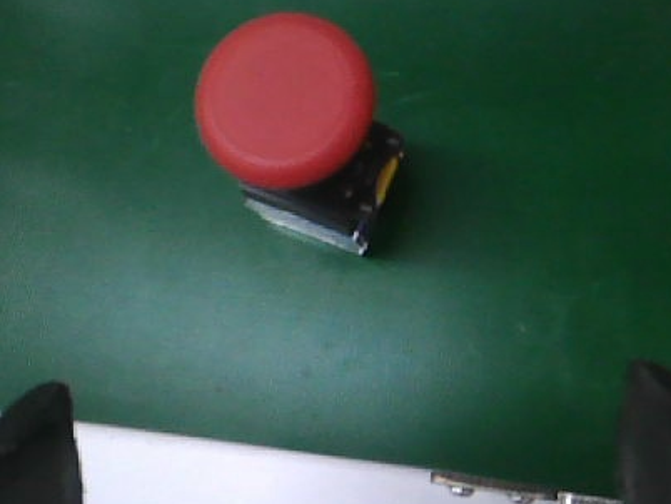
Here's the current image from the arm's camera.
| depth gap the spot at 75,126 vs the spot at 653,463 | 150 mm |
| depth gap the spot at 261,454 vs the spot at 484,297 | 68 mm |
| the spot at 568,468 compared to the spot at 152,107, nearer | The spot at 568,468 |
| depth at the spot at 327,344 | 231 mm |
| the spot at 568,468 to the spot at 75,126 straight line | 174 mm |
| the spot at 261,454 to the spot at 653,463 dist | 209 mm |
